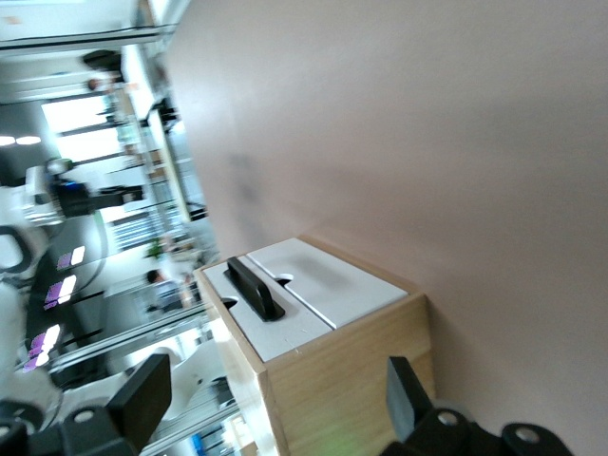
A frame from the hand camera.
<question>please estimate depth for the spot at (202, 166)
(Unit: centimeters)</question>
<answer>141.0 cm</answer>
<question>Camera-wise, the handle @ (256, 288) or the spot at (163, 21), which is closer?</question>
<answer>The handle @ (256, 288)</answer>
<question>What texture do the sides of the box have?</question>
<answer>The sides have a light wood grain.</answer>
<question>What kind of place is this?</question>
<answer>It looks like an indoor lab or workshop with robotic equipment.</answer>
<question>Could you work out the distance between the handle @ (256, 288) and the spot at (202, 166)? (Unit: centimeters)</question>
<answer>107.8 cm</answer>
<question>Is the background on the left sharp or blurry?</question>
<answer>Blurry</answer>
